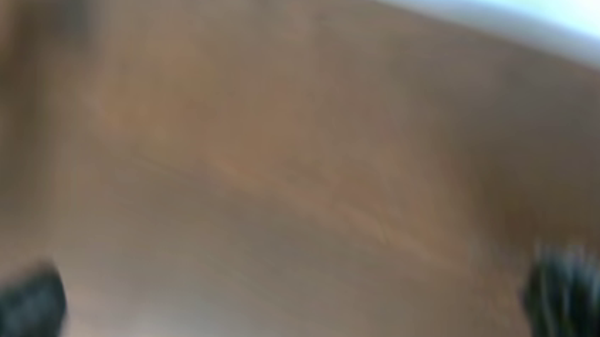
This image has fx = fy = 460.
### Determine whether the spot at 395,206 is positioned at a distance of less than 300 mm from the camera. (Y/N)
N.

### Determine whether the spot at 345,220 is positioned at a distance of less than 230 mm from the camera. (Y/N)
N.

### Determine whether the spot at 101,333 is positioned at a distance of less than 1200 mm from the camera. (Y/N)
Y.

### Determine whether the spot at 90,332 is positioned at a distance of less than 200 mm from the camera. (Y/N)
N.

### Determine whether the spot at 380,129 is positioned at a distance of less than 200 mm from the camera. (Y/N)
N.

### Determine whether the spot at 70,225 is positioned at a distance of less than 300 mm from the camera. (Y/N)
N.

